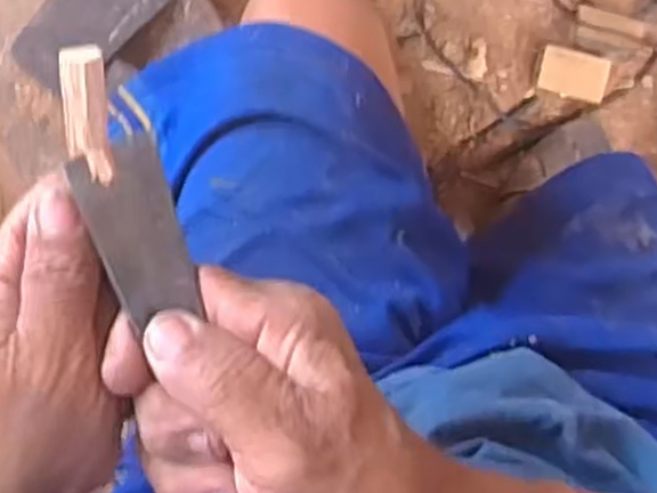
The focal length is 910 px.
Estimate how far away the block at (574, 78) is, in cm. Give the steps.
Edges: (538, 67), (609, 85)
Physical size ≈ 10.1 cm
Size in the image = √((609 − 538)² + (85 − 67)²) = 73 px
Depth = focal length × physical size ÷ size in the image = 910 × 10.1 ÷ 73 = 125.9 cm
